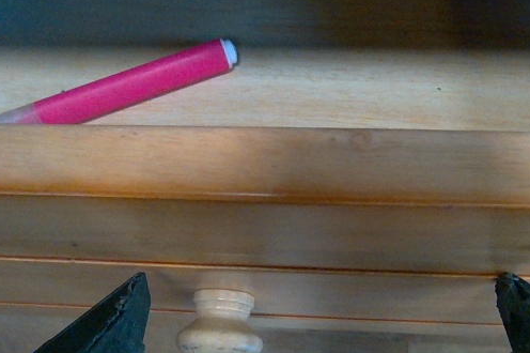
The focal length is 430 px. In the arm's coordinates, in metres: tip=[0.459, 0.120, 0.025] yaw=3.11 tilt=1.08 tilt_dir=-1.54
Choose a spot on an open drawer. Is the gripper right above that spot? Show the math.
Open drawer: at (280, 167)
Spot straight below the gripper: (313, 283)
Gap right in the picture ≈ -0.004 m
Gap up in the picture ≈ 0.006 m
Picture right, in the arm's axes = (cos(yaw), sin(yaw)) = (cos(3.11), sin(3.11)) = (-1.000, 0.032)
Picture up, in the arm's axes = (-sin(yaw), cos(yaw)) = (-0.032, -1.000)
Move = gap right × picture right + gap up × picture up = -0.004 × (-1.000, 0.032) + 0.006 × (-0.032, -1.000) = (0.004, -0.006) m
Target = tip + move = (0.459, 0.120) + (0.004, -0.006) = (0.463, 0.114) m
Distance to move = √(0.004² + (-0.006)²) = 0.007 m
Lined up (within 0.02 m)? 0.007 < 0.02, so yes
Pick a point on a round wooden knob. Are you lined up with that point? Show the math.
Round wooden knob: at (218, 325)
Spot straight below the gripper: (313, 283)
Gap right in the picture ≈ -0.024 m
Gap up in the picture ≈ -0.008 m
Picture right, in the arm's axes = (cos(yaw), sin(yaw)) = (cos(3.11), sin(3.11)) = (-1.000, 0.032)
Picture up, in the arm's axes = (-sin(yaw), cos(yaw)) = (-0.032, -1.000)
Move = gap right × picture right + gap up × picture up = -0.024 × (-1.000, 0.032) + (-0.008) × (-0.032, -1.000) = (0.024, 0.007) m
Target = tip + move = (0.459, 0.120) + (0.024, 0.007) = (0.483, 0.127) m
Distance to move = √(0.024² + 0.007²) = 0.025 m
Lined up (within 0.02 m)? 0.025 ≥ 0.02, so no
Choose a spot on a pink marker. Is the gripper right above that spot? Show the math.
Pink marker: at (121, 87)
Spot straight below the gripper: (313, 283)
Gap right in the picture ≈ -0.078 m
Gap up in the picture ≈ 0.094 m
Picture right, in the arm's axes = (cos(yaw), sin(yaw)) = (cos(3.11), sin(3.11)) = (-1.000, 0.032)
Picture up, in the arm's axes = (-sin(yaw), cos(yaw)) = (-0.032, -1.000)
Move = gap right × picture right + gap up × picture up = -0.078 × (-1.000, 0.032) + 0.094 × (-0.032, -1.000) = (0.075, -0.096) m
Target = tip + move = (0.459, 0.120) + (0.075, -0.096) = (0.534, 0.024) m
Distance to move = √(0.075² + (-0.096)²) = 0.122 m
Lined up (within 0.02 m)? 0.122 ≥ 0.02, so no
